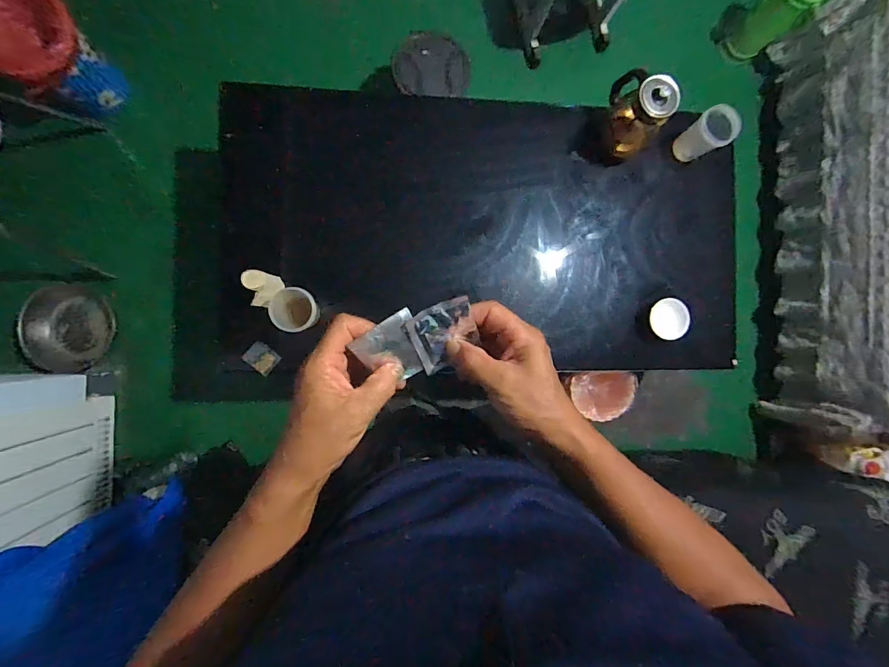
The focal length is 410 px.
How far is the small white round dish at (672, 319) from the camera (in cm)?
105.1
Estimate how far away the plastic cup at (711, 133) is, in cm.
106.0
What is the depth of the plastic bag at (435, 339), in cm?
36.4
